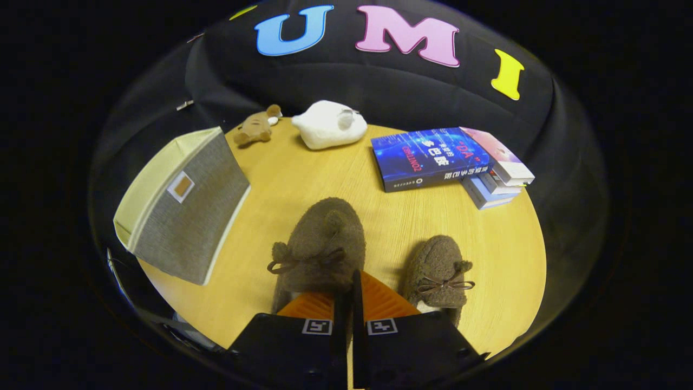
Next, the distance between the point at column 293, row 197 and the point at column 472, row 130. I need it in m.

Around 0.544 metres.

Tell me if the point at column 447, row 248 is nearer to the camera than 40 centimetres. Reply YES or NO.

YES.

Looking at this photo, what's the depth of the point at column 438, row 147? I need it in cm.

Looks like 35.4 centimetres.

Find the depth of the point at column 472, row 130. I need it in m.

It's 0.406 metres away.

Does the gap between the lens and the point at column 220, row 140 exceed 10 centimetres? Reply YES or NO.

YES.

